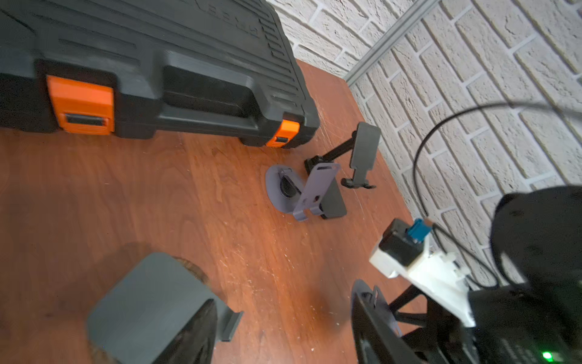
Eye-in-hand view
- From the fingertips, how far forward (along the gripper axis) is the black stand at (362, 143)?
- 25 centimeters
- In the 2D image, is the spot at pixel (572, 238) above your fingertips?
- Yes
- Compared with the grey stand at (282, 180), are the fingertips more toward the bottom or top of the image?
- Bottom
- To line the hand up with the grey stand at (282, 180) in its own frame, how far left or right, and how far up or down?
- Left 1 centimeter, then down 5 centimeters
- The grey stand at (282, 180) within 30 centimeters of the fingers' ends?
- Yes
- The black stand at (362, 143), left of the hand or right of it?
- Right
